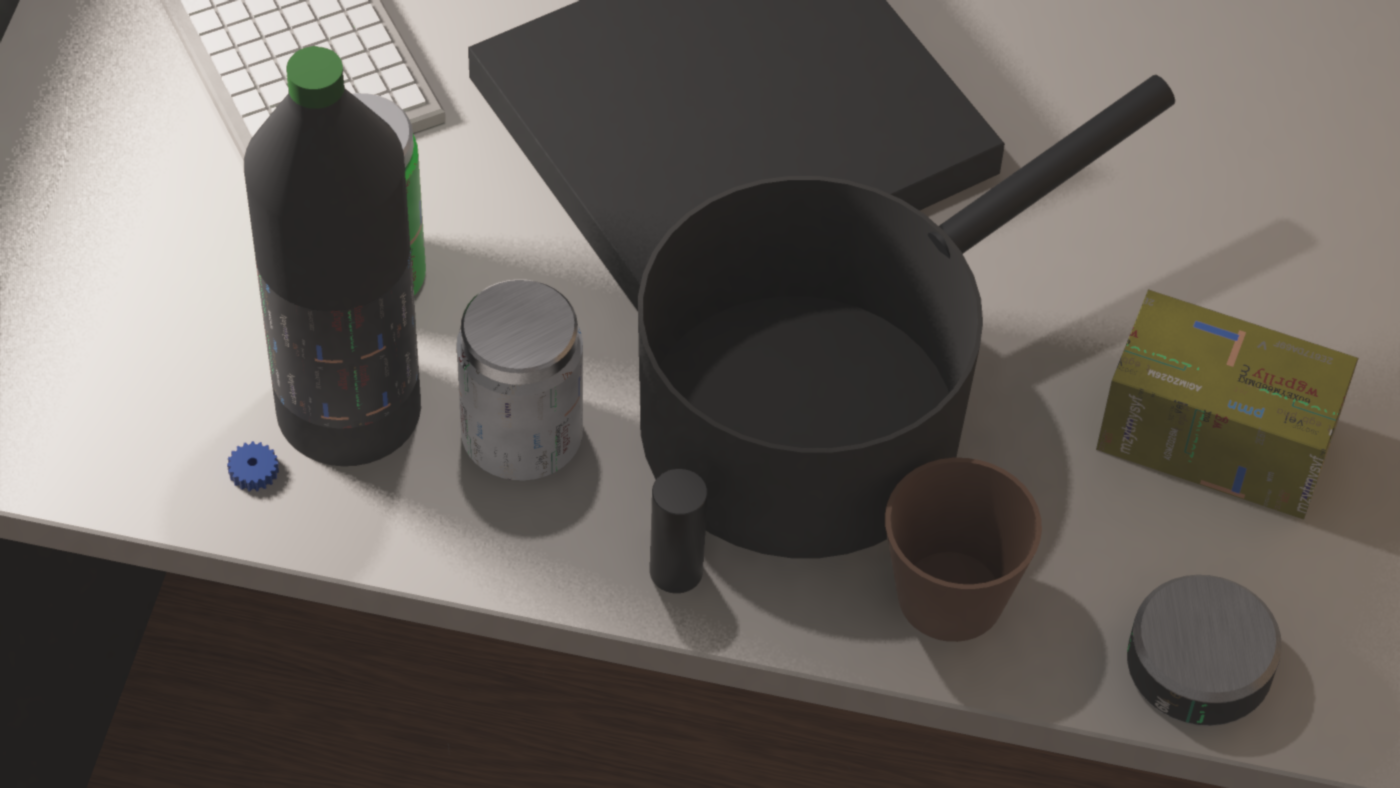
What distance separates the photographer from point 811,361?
201.4 cm

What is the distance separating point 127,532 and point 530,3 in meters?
0.479

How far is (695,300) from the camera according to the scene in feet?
6.581

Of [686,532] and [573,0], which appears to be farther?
[573,0]

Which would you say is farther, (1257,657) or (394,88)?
(394,88)

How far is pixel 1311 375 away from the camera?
1933 mm

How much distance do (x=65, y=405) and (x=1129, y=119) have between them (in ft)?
2.172

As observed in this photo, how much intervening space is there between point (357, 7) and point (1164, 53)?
53.3cm

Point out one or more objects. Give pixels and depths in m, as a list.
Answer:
- pot (826, 341): 2.023 m
- cup (959, 545): 1.932 m

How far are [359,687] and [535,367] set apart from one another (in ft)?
3.169

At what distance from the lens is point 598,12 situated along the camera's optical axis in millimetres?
2138

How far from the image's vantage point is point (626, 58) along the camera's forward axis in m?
2.115

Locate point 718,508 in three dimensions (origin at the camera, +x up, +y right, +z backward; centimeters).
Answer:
(-6.7, 1.1, -191.7)

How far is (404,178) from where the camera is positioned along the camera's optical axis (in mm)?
1807

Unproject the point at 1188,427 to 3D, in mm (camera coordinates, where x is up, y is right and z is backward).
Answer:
(-20, 288, -1934)

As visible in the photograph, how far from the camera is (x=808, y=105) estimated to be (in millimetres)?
2097

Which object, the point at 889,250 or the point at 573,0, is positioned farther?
the point at 573,0

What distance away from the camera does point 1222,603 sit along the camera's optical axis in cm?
188.5
